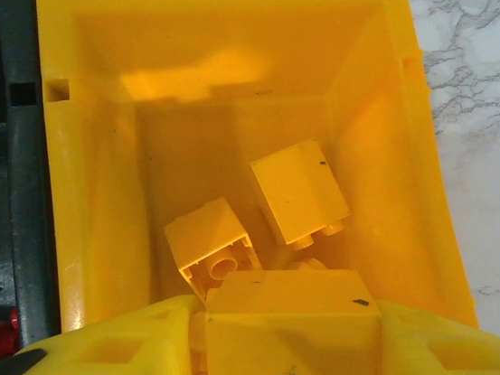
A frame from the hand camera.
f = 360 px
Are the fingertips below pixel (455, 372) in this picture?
No.
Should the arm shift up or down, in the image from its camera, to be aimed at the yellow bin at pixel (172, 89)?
Up.
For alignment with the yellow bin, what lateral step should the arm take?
5.2 cm left.
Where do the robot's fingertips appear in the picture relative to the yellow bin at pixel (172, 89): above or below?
Below.
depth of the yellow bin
16.1 cm.
